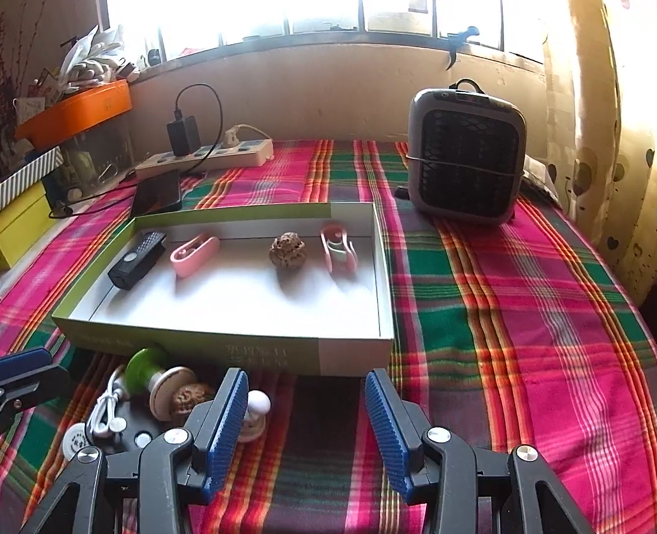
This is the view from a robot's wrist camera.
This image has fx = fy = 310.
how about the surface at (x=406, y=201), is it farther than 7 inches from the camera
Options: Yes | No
Yes
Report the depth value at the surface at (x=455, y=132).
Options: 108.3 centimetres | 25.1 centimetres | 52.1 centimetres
25.1 centimetres
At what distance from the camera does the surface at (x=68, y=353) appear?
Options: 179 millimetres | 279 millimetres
179 millimetres
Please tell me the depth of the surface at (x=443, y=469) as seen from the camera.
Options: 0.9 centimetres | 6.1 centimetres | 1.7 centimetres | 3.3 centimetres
6.1 centimetres
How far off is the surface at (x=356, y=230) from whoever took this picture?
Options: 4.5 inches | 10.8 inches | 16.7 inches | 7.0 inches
10.8 inches
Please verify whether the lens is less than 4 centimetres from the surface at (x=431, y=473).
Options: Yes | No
No
